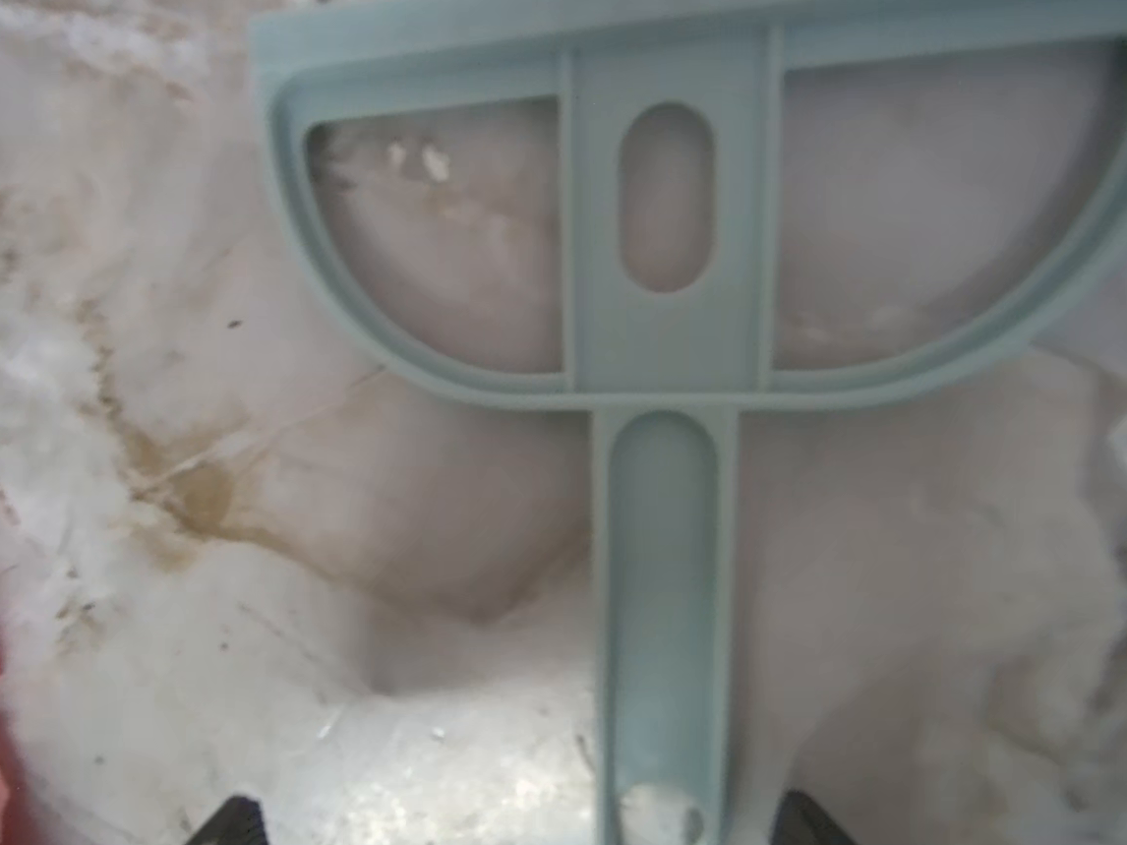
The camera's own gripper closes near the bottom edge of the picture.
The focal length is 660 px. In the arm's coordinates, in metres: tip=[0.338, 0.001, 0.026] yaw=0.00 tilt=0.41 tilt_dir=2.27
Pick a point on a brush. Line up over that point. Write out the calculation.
Brush: at (669, 348)
Spot straight below the gripper: (529, 779)
Offset right in the image: about 0.020 m
Offset up in the image: about 0.063 m
Image right, in the arm's axes = (cos(yaw), sin(yaw)) = (cos(0.00), sin(0.00)) = (1.000, 0.000)
Image up, in the arm's axes = (-sin(yaw), cos(yaw)) = (0.000, 1.000)
Move = offset right * image right + offset up * image up = 0.020 * (1.000, 0.000) + 0.063 * (0.000, 1.000) = (0.020, 0.063) m
New position = tip + move = (0.338, 0.001) + (0.020, 0.063) = (0.358, 0.064) m
Distance to move = sqrt(0.020^2 + 0.063^2) = 0.066 m
Lined up before the move (within 0.02 m)? 0.066 >= 0.02, so no
